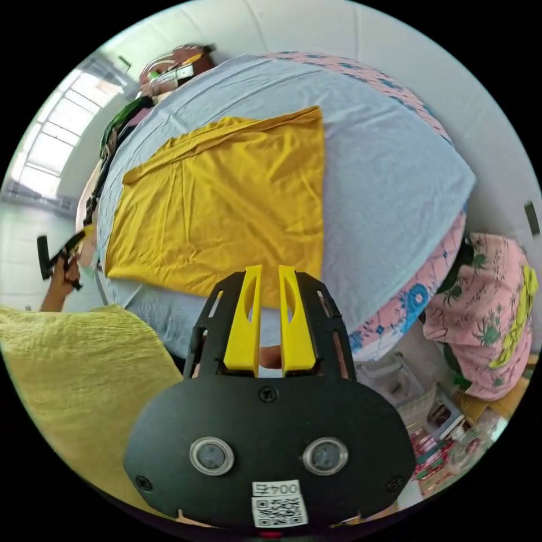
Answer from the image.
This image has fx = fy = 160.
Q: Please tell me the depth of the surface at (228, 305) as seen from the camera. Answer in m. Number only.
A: 0.084
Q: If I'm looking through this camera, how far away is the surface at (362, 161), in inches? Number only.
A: 8.7
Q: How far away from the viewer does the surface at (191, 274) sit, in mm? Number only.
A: 273
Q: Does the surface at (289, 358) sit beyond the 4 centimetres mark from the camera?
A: Yes
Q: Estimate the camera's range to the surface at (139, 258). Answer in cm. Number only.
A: 31.1
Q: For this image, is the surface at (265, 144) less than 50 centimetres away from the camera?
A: Yes
